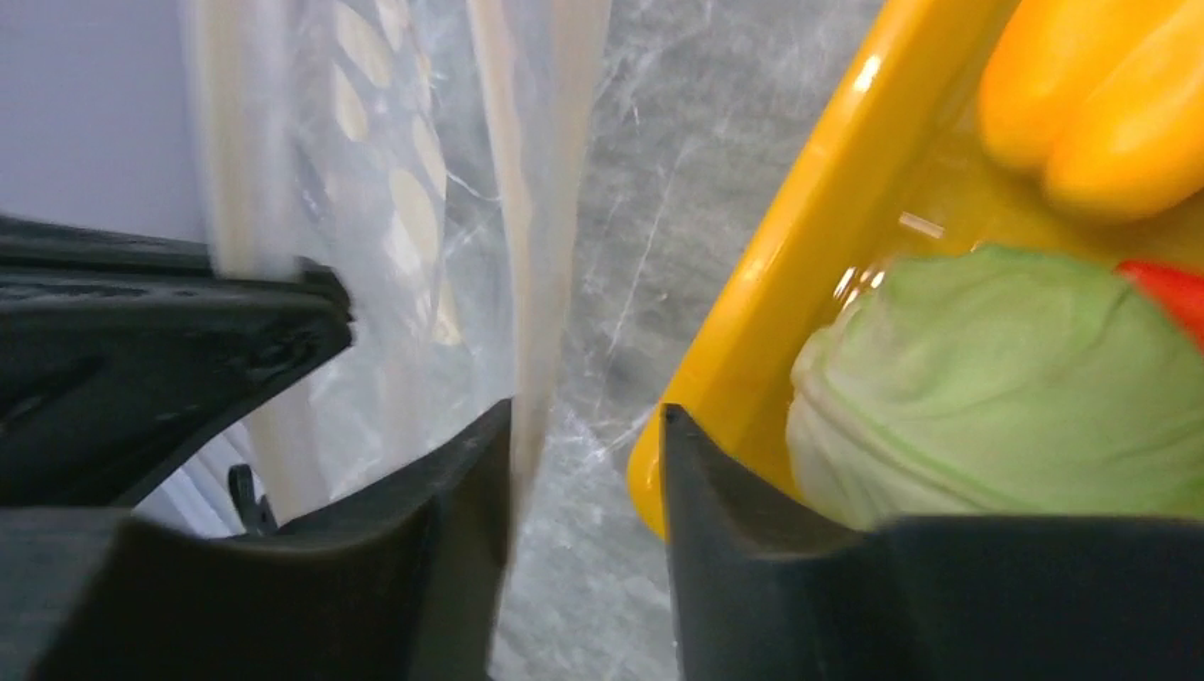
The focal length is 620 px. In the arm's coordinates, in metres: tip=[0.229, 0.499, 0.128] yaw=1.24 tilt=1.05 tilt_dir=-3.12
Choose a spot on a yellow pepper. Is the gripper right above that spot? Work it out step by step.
Yellow pepper: pixel (1092, 77)
Going straight down, the gripper lands at: (744, 405)
Error right in the picture ≈ 0.109 m
Error up in the picture ≈ 0.081 m
Picture right, in the arm's axes = (cos(yaw), sin(yaw)) = (cos(1.24), sin(1.24)) = (0.325, 0.946)
Picture up, in the arm's axes = (-sin(yaw), cos(yaw)) = (-0.946, 0.325)
Move = error right × picture right + error up × picture up = 0.109 × (0.325, 0.946) + 0.081 × (-0.946, 0.325) = (-0.041, 0.129) m
Target = tip + move = (0.229, 0.499) + (-0.041, 0.129) = (0.188, 0.628) m
Distance to move = √((-0.041)² + 0.129²) = 0.135 m
Lined up (within 0.02 m)? 0.135 ≥ 0.02, so no
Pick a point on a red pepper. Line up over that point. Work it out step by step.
Red pepper: pixel (1172, 280)
Going straight down, the gripper lands at: (744, 405)
Error right in the picture ≈ 0.126 m
Error up in the picture ≈ 0.035 m
Picture right, in the arm's axes = (cos(yaw), sin(yaw)) = (cos(1.24), sin(1.24)) = (0.325, 0.946)
Picture up, in the arm's axes = (-sin(yaw), cos(yaw)) = (-0.946, 0.325)
Move = error right × picture right + error up × picture up = 0.126 × (0.325, 0.946) + 0.035 × (-0.946, 0.325) = (0.008, 0.131) m
Target = tip + move = (0.229, 0.499) + (0.008, 0.131) = (0.237, 0.630) m
Distance to move = √(0.008² + 0.131²) = 0.131 m
Lined up before the move (within 0.02 m)? 0.131 ≥ 0.02, so no
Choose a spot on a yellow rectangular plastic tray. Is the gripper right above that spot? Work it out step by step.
Yellow rectangular plastic tray: pixel (892, 192)
Going straight down, the gripper lands at: (744, 405)
Error right in the picture ≈ 0.058 m
Error up in the picture ≈ 0.074 m
Picture right, in the arm's axes = (cos(yaw), sin(yaw)) = (cos(1.24), sin(1.24)) = (0.325, 0.946)
Picture up, in the arm's axes = (-sin(yaw), cos(yaw)) = (-0.946, 0.325)
Move = error right × picture right + error up × picture up = 0.058 × (0.325, 0.946) + 0.074 × (-0.946, 0.325) = (-0.051, 0.079) m
Target = tip + move = (0.229, 0.499) + (-0.051, 0.079) = (0.178, 0.578) m
Distance to move = √((-0.051)² + 0.079²) = 0.094 m
Lined up (within 0.02 m)? 0.094 ≥ 0.02, so no
